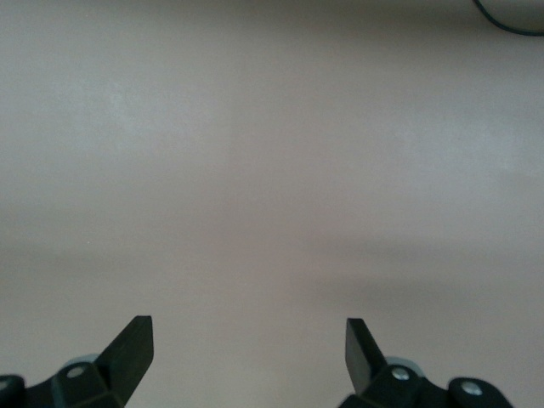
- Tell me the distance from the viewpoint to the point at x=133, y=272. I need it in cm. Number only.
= 57.3
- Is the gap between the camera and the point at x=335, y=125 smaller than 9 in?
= No.
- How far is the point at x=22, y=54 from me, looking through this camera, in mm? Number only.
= 524
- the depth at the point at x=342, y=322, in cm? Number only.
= 59.3
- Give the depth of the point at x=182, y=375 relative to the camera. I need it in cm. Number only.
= 59.9
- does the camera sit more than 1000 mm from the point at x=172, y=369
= No.
